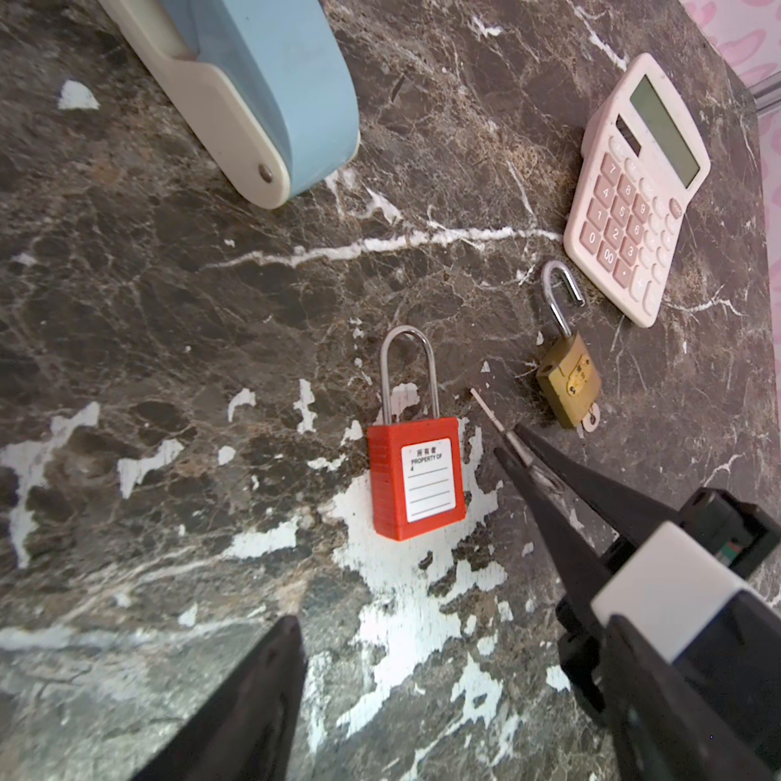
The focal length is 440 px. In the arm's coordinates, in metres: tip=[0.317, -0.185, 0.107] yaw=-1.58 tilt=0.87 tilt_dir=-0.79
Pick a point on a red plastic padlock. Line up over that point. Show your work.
Red plastic padlock: at (416, 478)
Spot straight below the gripper: (278, 554)
Offset right in the image ~ 0.049 m
Offset up in the image ~ 0.025 m
Image right, in the arm's axes = (cos(yaw), sin(yaw)) = (cos(-1.58), sin(-1.58)) = (-0.009, -1.000)
Image up, in the arm's axes = (-sin(yaw), cos(yaw)) = (1.000, -0.009)
Move = offset right * image right + offset up * image up = 0.049 * (-0.009, -1.000) + 0.025 * (1.000, -0.009) = (0.025, -0.049) m
Target = tip + move = (0.317, -0.185) + (0.025, -0.049) = (0.342, -0.234) m
Length of the move = sqrt(0.025**2 + (-0.049)**2) = 0.055 m
Lined up already (within 0.02 m)? 0.055 >= 0.02, so no
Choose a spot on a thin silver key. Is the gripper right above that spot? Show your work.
Thin silver key: at (489, 411)
Spot straight below the gripper: (278, 554)
Offset right in the image ~ 0.111 m
Offset up in the image ~ 0.055 m
Image right, in the arm's axes = (cos(yaw), sin(yaw)) = (cos(-1.58), sin(-1.58)) = (-0.009, -1.000)
Image up, in the arm's axes = (-sin(yaw), cos(yaw)) = (1.000, -0.009)
Move = offset right * image right + offset up * image up = 0.111 * (-0.009, -1.000) + 0.055 * (1.000, -0.009) = (0.054, -0.111) m
Target = tip + move = (0.317, -0.185) + (0.054, -0.111) = (0.371, -0.296) m
Length of the move = sqrt(0.054**2 + (-0.111)**2) = 0.123 m
Lined up (within 0.02 m)? 0.123 >= 0.02, so no
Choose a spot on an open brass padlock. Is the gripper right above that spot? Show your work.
Open brass padlock: at (567, 378)
Spot straight below the gripper: (278, 554)
Offset right in the image ~ 0.163 m
Offset up in the image ~ 0.075 m
Image right, in the arm's axes = (cos(yaw), sin(yaw)) = (cos(-1.58), sin(-1.58)) = (-0.009, -1.000)
Image up, in the arm's axes = (-sin(yaw), cos(yaw)) = (1.000, -0.009)
Move = offset right * image right + offset up * image up = 0.163 * (-0.009, -1.000) + 0.075 * (1.000, -0.009) = (0.074, -0.164) m
Target = tip + move = (0.317, -0.185) + (0.074, -0.164) = (0.391, -0.349) m
Length of the move = sqrt(0.074**2 + (-0.164)**2) = 0.180 m
Lined up (within 0.02 m)? 0.180 >= 0.02, so no
